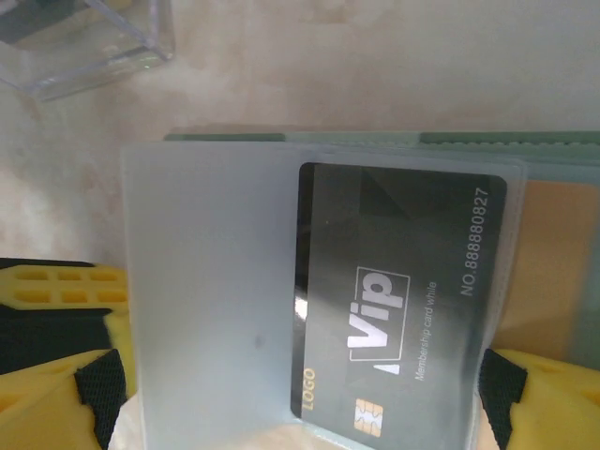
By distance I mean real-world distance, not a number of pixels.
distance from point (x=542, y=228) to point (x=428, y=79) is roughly 0.048 metres
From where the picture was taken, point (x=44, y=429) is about 0.067 metres away.
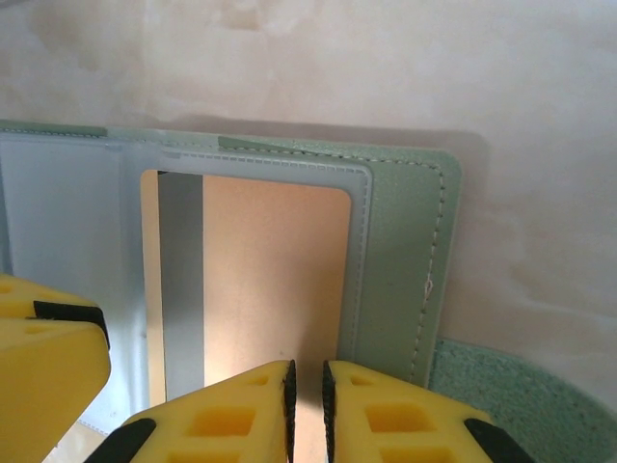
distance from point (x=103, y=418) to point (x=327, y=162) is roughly 0.123 metres
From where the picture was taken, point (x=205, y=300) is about 0.104 metres away.
